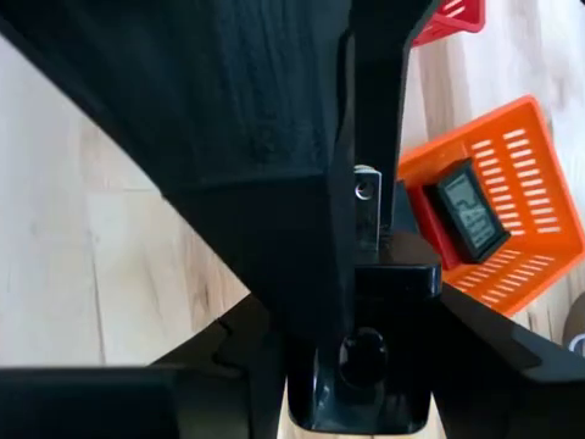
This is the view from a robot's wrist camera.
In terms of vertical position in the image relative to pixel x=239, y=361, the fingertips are further up.
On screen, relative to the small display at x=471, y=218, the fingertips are lower.
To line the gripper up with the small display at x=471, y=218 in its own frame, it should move 8.9 centimetres right and 3.3 centimetres down.
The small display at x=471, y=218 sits 25.6 centimetres from the camera.
